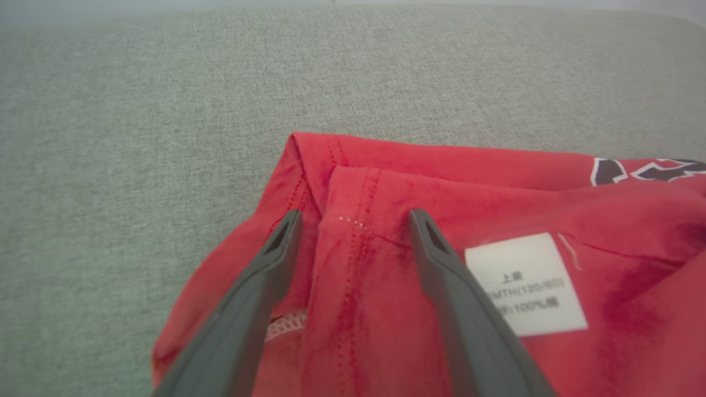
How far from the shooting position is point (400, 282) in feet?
0.313

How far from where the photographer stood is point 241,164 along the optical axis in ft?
0.364

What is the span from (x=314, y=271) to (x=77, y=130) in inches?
4.52

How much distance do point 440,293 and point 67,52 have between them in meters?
0.201

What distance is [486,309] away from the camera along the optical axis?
6.5 cm

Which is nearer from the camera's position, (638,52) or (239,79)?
(239,79)

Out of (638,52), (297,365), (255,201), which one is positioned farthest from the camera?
(638,52)

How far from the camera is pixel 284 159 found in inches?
4.38

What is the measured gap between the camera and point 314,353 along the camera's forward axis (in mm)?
84

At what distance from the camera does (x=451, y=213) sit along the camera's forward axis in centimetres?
10.8

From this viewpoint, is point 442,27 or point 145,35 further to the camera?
point 442,27

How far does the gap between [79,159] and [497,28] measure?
0.864ft

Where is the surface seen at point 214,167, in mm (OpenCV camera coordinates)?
(-57, -17, 108)

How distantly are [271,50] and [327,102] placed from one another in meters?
0.047

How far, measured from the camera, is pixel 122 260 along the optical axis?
9.0 cm

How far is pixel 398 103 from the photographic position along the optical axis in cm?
14.0

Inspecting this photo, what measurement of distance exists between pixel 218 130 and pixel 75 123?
0.059 meters

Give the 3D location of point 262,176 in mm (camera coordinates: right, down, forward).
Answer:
(-38, -14, 111)

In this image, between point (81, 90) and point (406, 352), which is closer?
point (406, 352)

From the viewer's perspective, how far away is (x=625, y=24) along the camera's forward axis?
9.99 inches

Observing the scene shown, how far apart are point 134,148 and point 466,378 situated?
0.457 ft

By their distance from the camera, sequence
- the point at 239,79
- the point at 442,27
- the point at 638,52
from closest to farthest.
the point at 239,79 < the point at 442,27 < the point at 638,52

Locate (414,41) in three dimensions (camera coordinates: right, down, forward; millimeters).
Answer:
(40, -107, 168)
